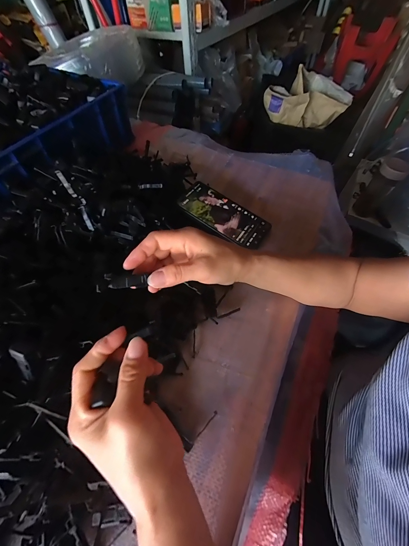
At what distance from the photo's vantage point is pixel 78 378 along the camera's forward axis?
20.3 centimetres

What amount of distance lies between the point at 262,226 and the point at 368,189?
59.2 centimetres

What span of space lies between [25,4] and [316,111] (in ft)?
5.277

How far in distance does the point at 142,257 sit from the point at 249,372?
191 millimetres

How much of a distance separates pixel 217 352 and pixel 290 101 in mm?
1034

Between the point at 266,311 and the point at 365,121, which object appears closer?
the point at 266,311

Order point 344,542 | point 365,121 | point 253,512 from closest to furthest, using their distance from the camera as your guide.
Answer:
point 344,542 → point 253,512 → point 365,121

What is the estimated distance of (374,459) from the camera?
0.216m

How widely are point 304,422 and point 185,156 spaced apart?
0.551m

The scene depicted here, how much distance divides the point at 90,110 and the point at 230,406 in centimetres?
55.5

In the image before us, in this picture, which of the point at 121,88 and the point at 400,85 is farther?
the point at 400,85

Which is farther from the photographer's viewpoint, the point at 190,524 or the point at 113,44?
the point at 113,44

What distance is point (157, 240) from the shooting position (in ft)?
0.837

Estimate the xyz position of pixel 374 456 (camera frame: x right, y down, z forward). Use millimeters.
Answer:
(143, 150, 216)

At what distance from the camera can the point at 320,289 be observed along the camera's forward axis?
0.321 meters

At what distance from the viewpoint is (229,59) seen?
996 mm

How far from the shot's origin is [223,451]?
0.903 ft

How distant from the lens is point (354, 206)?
2.641 feet

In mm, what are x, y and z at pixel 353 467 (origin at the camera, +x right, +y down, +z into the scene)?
(162, 208, 283)

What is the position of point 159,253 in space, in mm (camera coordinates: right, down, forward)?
(-49, -24, 275)

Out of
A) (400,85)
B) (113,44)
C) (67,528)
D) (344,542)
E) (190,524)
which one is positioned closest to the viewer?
(190,524)

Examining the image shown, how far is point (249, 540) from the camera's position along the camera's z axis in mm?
325

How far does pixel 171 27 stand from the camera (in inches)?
30.69
